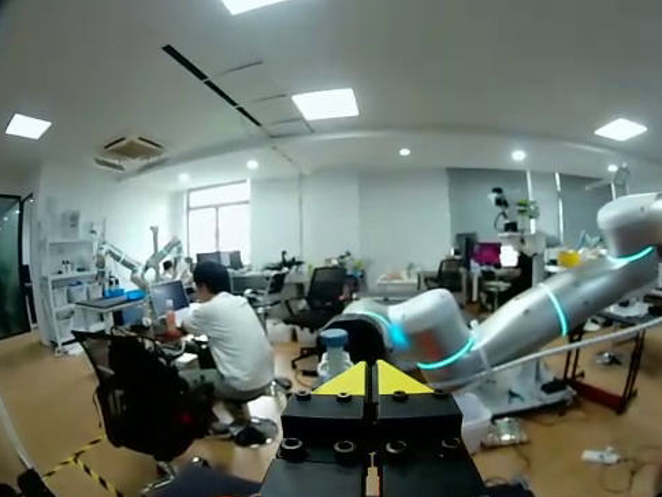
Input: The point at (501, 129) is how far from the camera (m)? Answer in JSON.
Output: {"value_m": 3.04}
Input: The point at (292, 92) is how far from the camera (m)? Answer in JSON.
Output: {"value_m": 2.44}
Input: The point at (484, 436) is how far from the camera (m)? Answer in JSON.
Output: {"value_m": 1.29}
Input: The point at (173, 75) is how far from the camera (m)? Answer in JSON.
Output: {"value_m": 1.82}
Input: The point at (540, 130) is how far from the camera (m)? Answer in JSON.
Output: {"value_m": 2.79}
